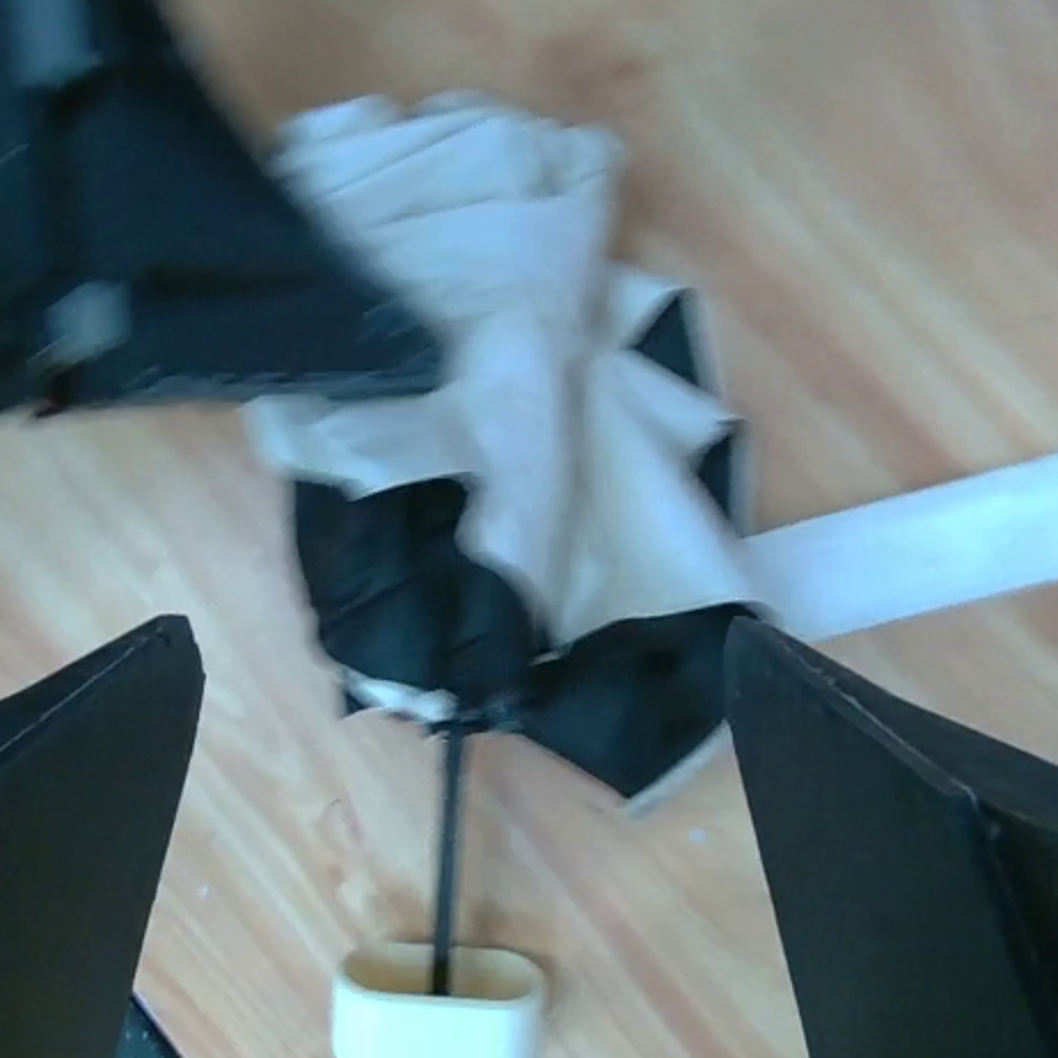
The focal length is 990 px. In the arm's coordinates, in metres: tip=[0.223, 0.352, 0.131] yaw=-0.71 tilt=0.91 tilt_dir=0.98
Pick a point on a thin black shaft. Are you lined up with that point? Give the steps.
Thin black shaft: pixel (447, 901)
Going straight down, the gripper lands at: (490, 620)
Offset right in the picture ≈ -0.022 m
Offset up in the picture ≈ -0.079 m
Picture right, in the arm's axes = (cos(yaw), sin(yaw)) = (cos(-0.71), sin(-0.71)) = (0.758, -0.652)
Picture up, in the arm's axes = (-sin(yaw), cos(yaw)) = (0.652, 0.758)
Move = offset right × picture right + offset up × picture up = -0.022 × (0.758, -0.652) + (-0.079) × (0.652, 0.758) = (-0.068, -0.046) m
Target = tip + move = (0.223, 0.352) + (-0.068, -0.046) = (0.155, 0.306) m
Length of the move = √((-0.068)² + (-0.046)²) = 0.082 m
Lined up (within 0.02 m)? 0.082 ≥ 0.02, so no
